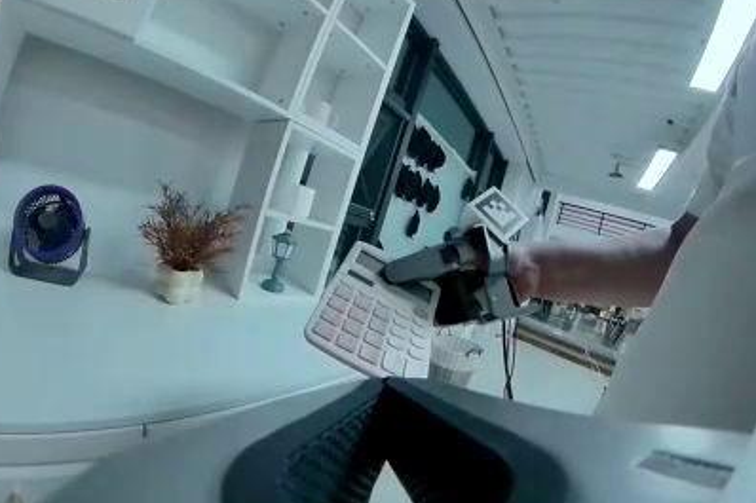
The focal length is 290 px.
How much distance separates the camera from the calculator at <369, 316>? It's roughly 0.274 metres from the lens.
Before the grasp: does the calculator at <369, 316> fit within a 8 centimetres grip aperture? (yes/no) no
